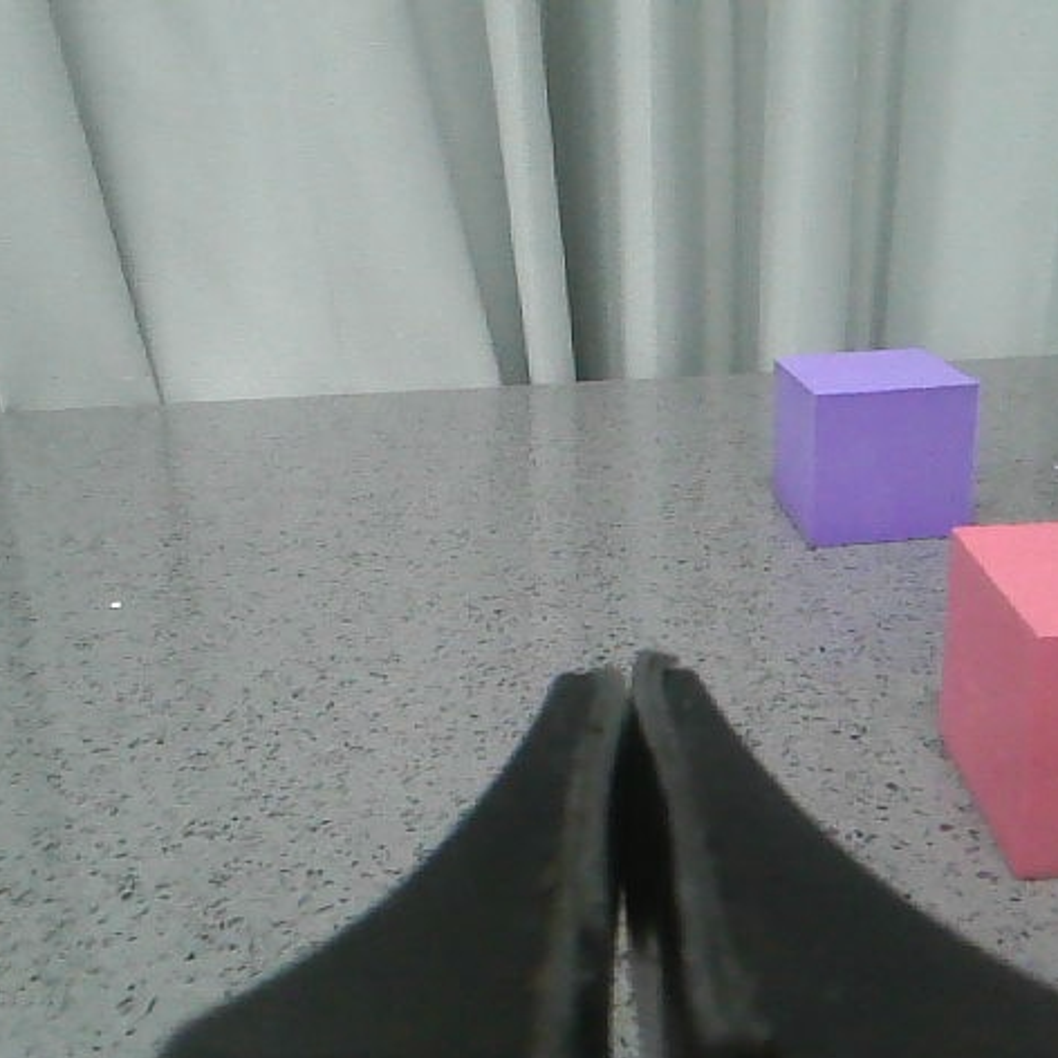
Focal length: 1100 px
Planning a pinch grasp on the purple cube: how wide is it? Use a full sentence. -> Edge to edge, the purple cube spans 0.080 m.
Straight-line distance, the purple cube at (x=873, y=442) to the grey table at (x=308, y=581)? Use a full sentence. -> The direct distance between the purple cube and the grey table works out to 0.212 m.
